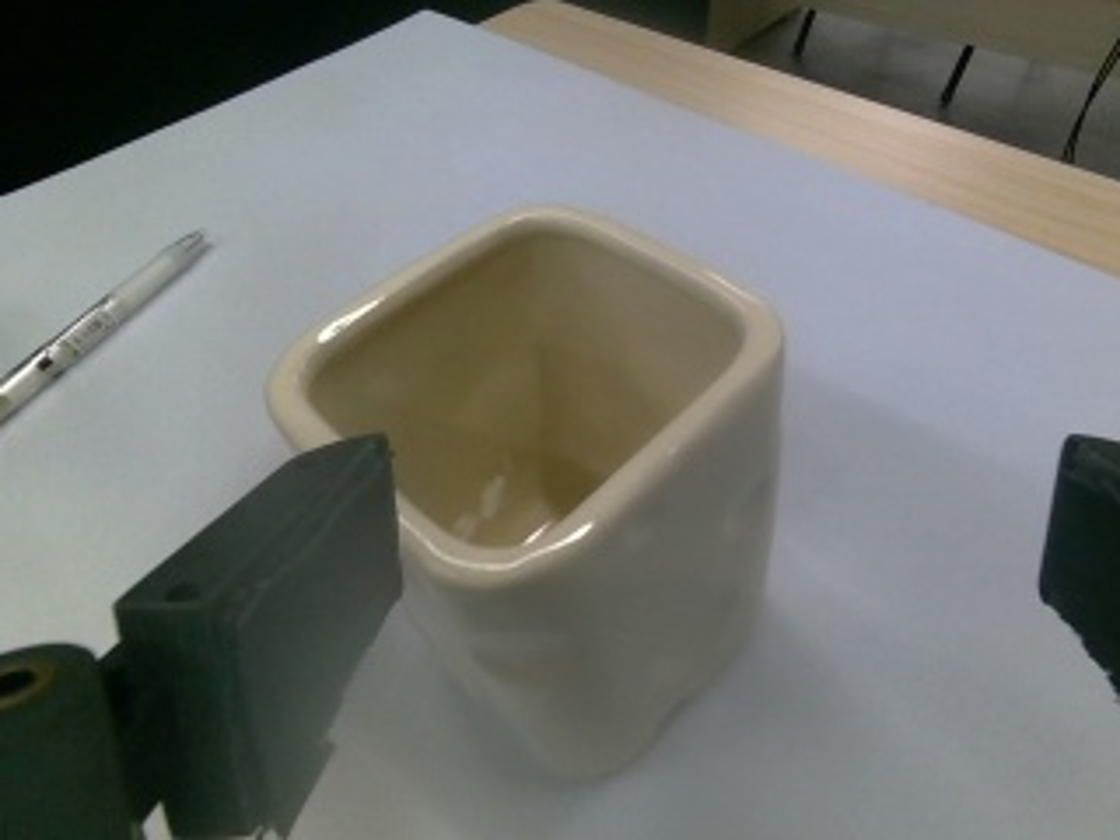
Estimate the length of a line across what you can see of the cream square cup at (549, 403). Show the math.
Real span ≈ 12.2 cm
Opposite edges: (442, 249), (727, 661)
Apparent span = √((727 - 442)² + (661 - 249)²) = 501 px
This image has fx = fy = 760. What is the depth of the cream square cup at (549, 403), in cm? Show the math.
Distance = focal length · real span / apparent span = 760 · 12.2 / 501 = 18.5 cm
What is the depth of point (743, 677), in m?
0.209
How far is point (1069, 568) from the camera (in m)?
0.089
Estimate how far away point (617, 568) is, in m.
0.127
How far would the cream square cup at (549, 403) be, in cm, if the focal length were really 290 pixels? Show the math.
Distance = focal length · real span / apparent span = 290 · 12.2 / 501 = 7.1 cm
